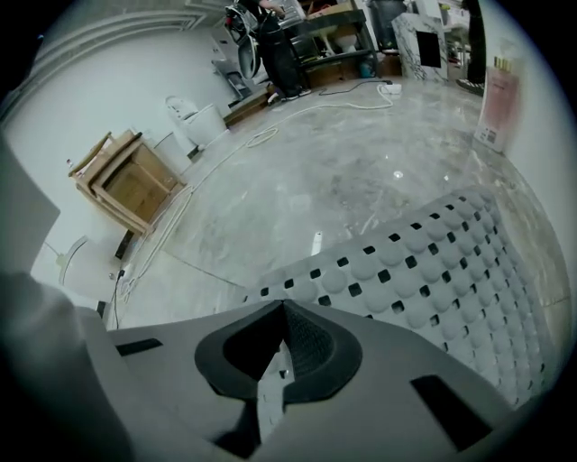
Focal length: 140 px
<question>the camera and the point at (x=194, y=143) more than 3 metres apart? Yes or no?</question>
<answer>No</answer>
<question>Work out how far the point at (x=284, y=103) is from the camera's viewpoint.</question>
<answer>1.115 metres</answer>
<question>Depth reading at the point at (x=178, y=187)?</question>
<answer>0.826 metres</answer>
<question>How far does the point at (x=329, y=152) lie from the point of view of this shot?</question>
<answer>0.268 metres</answer>
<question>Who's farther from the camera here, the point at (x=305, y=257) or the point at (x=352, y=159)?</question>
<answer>The point at (x=352, y=159)</answer>
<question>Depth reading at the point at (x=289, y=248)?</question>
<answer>0.179 metres</answer>
